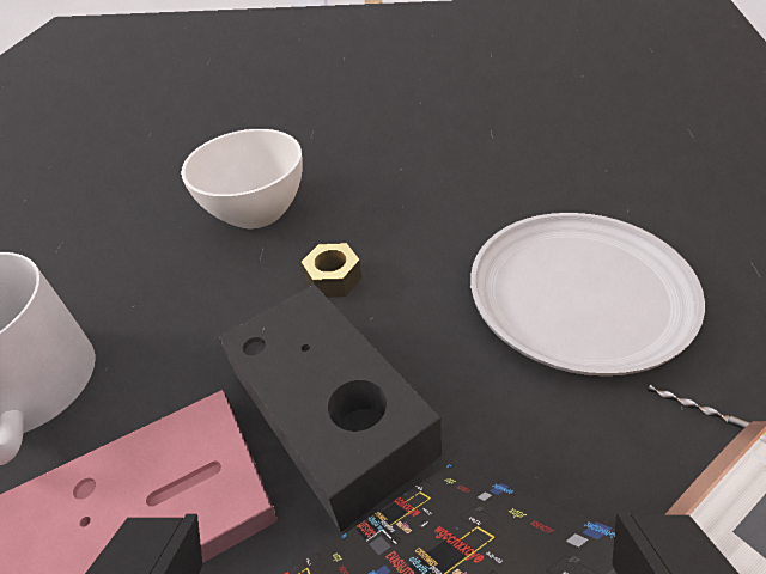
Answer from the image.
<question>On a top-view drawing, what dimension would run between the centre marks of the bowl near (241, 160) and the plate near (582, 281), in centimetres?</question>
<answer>24.0</answer>
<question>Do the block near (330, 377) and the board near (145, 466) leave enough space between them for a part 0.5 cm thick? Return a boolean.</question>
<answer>true</answer>
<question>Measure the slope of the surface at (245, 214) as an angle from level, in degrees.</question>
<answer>68</answer>
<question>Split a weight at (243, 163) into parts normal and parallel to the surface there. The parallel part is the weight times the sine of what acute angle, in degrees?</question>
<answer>65</answer>
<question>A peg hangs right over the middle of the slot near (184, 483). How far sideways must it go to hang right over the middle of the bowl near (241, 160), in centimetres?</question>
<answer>22.3</answer>
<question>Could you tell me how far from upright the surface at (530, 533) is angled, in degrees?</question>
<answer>41</answer>
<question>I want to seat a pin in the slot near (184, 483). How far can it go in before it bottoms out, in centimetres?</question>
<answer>0.4</answer>
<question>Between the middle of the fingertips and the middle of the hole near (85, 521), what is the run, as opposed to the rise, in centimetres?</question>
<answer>15.8</answer>
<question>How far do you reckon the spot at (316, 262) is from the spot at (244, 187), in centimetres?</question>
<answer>11.9</answer>
